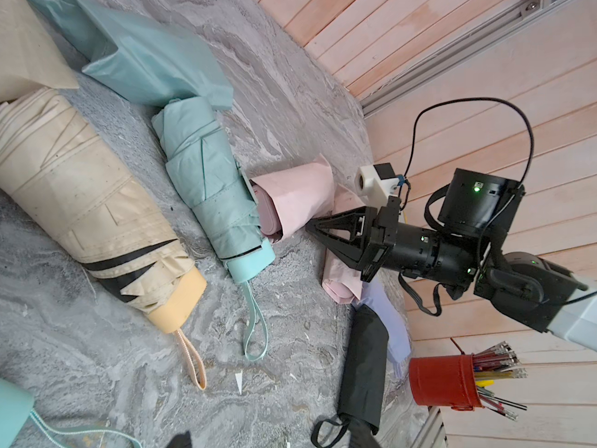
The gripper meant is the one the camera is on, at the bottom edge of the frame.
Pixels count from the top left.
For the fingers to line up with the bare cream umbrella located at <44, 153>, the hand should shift 120 mm to the left.
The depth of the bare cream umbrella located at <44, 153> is 165 mm.
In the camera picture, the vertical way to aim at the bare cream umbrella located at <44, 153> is up.
